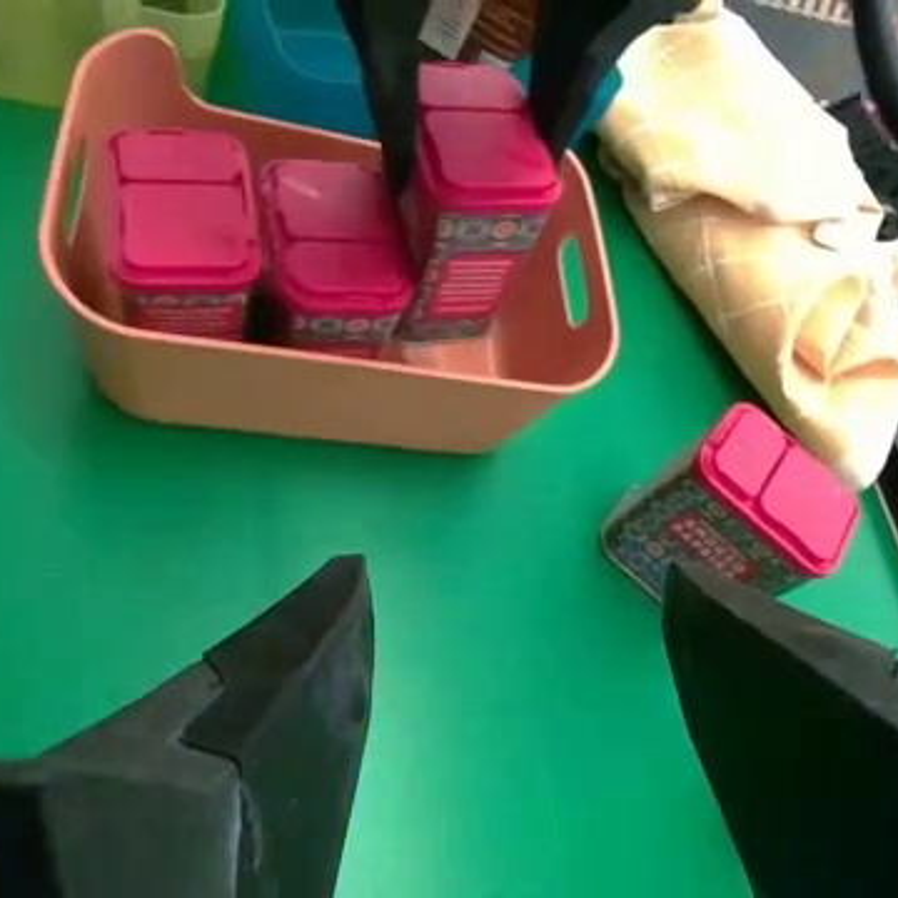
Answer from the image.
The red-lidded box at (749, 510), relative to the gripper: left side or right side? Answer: That's right.
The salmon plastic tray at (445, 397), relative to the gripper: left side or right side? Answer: That's left.
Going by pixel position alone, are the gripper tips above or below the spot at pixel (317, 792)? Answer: In the picture, the gripper tips are above the spot at pixel (317, 792).
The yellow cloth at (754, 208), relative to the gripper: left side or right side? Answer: That's right.
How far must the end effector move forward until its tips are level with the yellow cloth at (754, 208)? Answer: Around 14.0 in to go.
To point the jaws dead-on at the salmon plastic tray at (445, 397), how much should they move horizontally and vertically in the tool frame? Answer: The in-plane displacement from the gripper axis to the salmon plastic tray at (445, 397) amounts to 0.6 in left and 1.2 in down.
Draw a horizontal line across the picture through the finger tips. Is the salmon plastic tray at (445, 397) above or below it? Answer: In the picture, the salmon plastic tray at (445, 397) is above the finger tips.
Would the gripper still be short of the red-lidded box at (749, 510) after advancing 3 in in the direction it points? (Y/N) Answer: Y.
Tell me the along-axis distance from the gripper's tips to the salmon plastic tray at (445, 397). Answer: The salmon plastic tray at (445, 397) is 7.7 in ahead.
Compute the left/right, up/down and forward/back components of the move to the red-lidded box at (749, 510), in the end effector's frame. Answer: In the end effector's own frame, reaching the red-lidded box at (749, 510) takes a move of 3.8 in right, 2.7 in down and 6.9 in forward.
